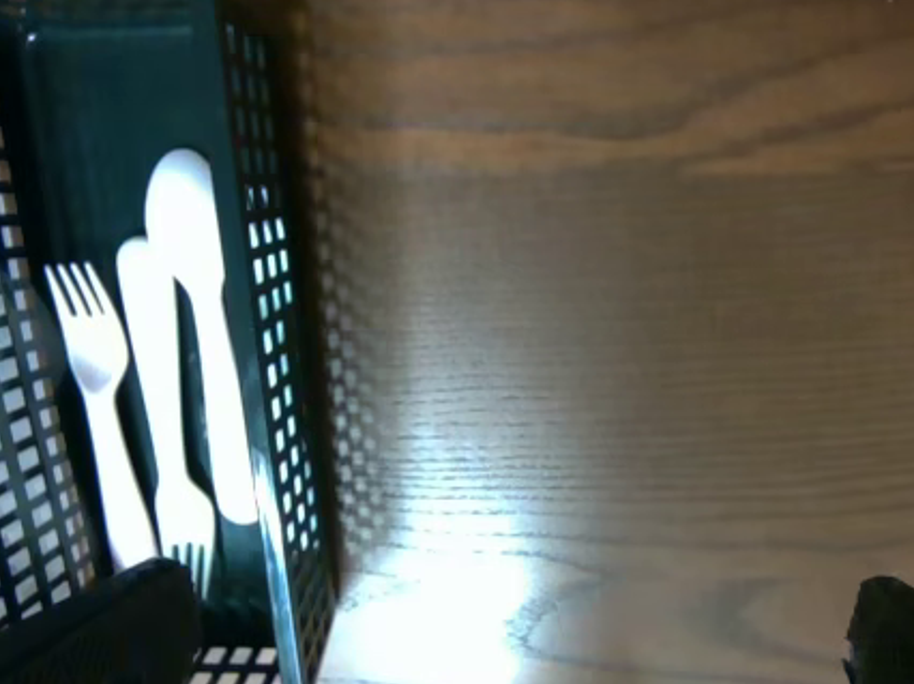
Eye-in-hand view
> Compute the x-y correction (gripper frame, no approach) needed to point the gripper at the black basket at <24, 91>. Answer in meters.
0.191 meters left / 0.058 meters up
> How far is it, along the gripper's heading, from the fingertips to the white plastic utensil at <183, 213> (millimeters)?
approximately 201 millimeters
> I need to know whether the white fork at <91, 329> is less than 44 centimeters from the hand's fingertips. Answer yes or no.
yes
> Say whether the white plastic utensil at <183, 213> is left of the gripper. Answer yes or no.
yes
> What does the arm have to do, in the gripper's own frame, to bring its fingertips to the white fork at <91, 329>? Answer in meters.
0.178 meters left / 0.033 meters down / 0.194 meters forward
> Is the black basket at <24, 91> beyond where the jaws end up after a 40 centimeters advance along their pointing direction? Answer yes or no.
no
